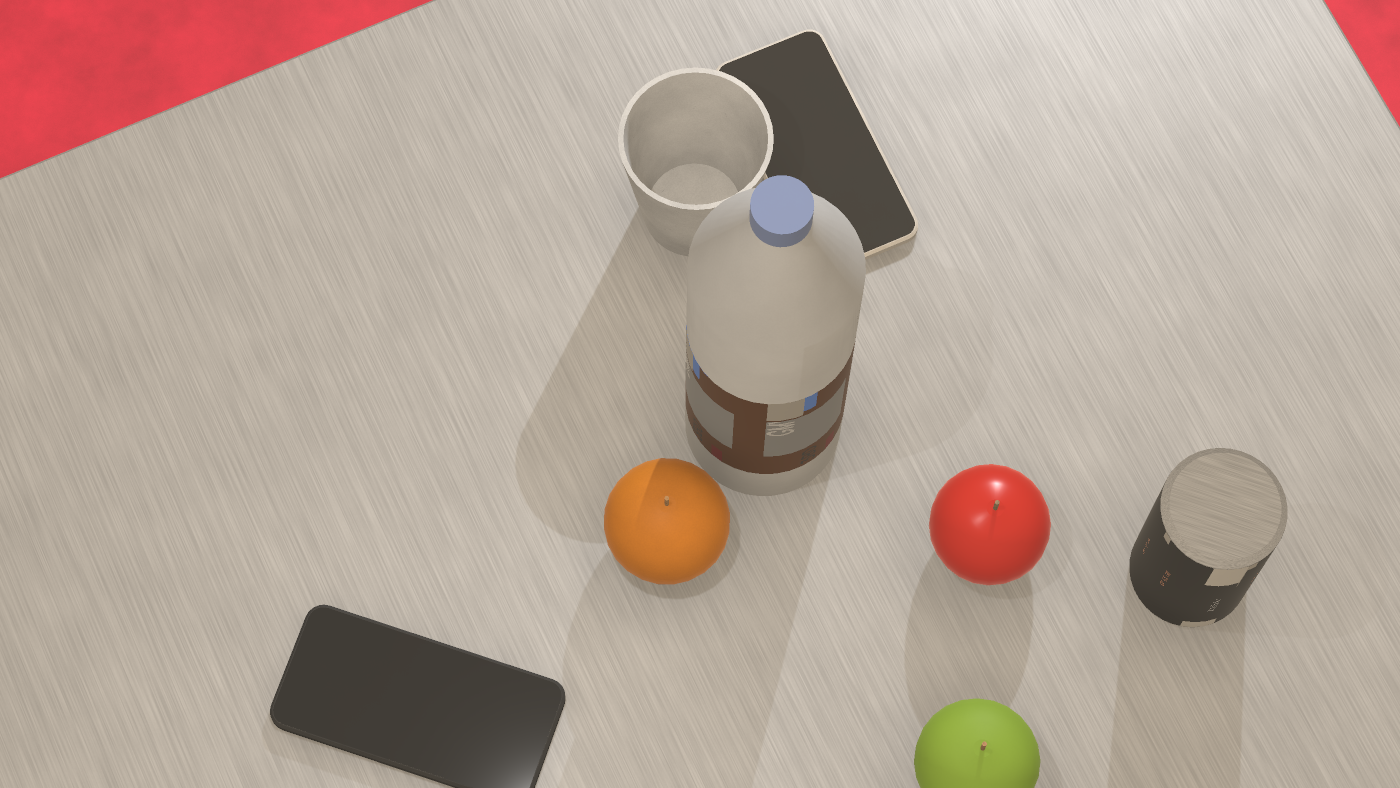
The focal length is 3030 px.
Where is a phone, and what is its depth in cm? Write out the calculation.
Location: (416, 703)
Opposite edges: (288, 661), (548, 748)
Span in pixels = √((548 - 288)² + (748 - 661)²) = 274 px
Real span ≈ 15.0 cm
Depth = focal length × real span / span in pixels = 3030 × 15.0 / 274 = 165.9 cm
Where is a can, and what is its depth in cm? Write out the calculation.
Location: (1207, 537)
Opposite edges: (1154, 503), (1259, 571)
Span in pixels = √((1259 - 1154)² + (571 - 503)²) = 125 px
Real span ≈ 6.4 cm
Depth = focal length × real span / span in pixels = 3030 × 6.4 / 125 = 155.1 cm
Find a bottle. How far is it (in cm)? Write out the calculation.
Location: (770, 336)
Opposite edges: (686, 334), (855, 336)
Span in pixels = √((855 - 686)² + (336 - 334)²) = 169 px
Real span ≈ 8.7 cm
Depth = focal length × real span / span in pixels = 3030 × 8.7 / 169 = 156.0 cm
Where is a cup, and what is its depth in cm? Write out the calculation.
Location: (692, 149)
Opposite edges: (636, 199), (748, 87)
Span in pixels = √((748 - 636)² + (199 - 87)²) = 158 px
Real span ≈ 9.0 cm
Depth = focal length × real span / span in pixels = 3030 × 9.0 / 158 = 172.6 cm
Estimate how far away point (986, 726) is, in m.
1.589
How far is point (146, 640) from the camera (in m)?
1.663
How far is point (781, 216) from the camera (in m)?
1.413
